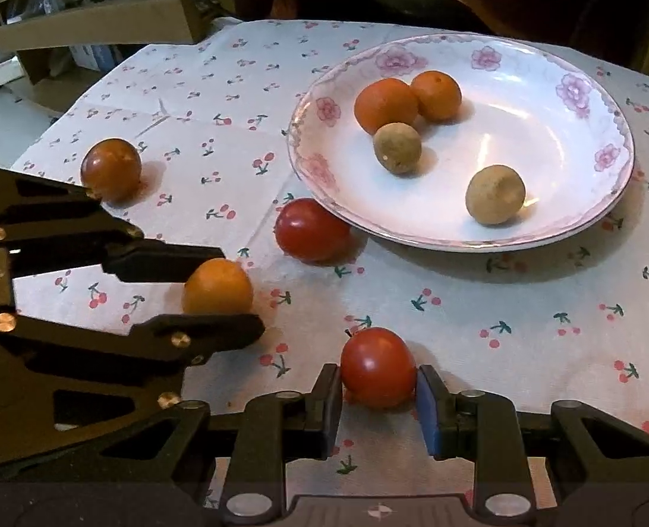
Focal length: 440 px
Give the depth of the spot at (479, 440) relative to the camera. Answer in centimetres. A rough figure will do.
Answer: about 7 centimetres
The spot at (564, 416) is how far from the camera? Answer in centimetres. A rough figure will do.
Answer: about 8 centimetres
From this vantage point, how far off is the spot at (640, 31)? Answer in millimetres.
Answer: about 267 millimetres
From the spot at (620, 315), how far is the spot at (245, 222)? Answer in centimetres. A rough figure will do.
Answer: about 20 centimetres
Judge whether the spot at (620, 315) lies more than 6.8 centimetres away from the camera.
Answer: yes
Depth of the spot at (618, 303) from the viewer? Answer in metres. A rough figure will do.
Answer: about 0.16 metres
